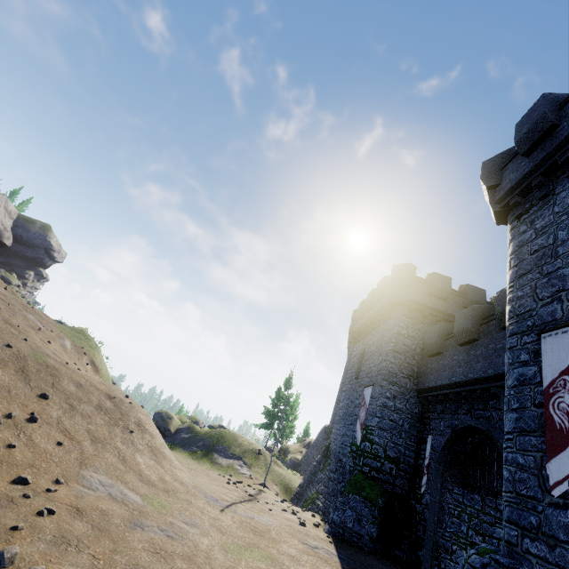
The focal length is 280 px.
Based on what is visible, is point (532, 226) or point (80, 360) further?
point (80, 360)

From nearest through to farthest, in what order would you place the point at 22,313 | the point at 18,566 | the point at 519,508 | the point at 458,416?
the point at 18,566 → the point at 519,508 → the point at 458,416 → the point at 22,313

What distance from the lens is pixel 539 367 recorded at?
765 centimetres

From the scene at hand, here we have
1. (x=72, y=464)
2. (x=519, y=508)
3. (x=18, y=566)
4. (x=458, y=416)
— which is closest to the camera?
(x=18, y=566)

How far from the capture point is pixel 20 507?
6.07 m

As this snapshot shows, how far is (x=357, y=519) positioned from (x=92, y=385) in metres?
15.0

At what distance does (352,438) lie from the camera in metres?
19.7

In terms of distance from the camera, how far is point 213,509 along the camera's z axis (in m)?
10.9

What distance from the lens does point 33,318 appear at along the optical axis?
64.3 feet

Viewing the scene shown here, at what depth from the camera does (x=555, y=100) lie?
33.7ft

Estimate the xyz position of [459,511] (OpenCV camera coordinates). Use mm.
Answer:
(8314, 10810, 13539)

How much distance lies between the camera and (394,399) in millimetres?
17875

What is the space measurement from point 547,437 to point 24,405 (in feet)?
51.0

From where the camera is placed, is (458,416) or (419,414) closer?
(458,416)

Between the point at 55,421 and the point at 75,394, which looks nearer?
the point at 55,421

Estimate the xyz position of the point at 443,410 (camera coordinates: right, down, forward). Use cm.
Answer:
(854, 677, 1531)

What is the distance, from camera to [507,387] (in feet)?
27.8

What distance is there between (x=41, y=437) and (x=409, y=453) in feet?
57.7

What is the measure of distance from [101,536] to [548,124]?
57.7 feet

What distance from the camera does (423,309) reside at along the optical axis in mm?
20297

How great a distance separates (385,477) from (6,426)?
17.2m

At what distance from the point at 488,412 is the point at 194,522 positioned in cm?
1244

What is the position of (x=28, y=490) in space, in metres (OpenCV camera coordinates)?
(-6.15, 4.93, 6.82)
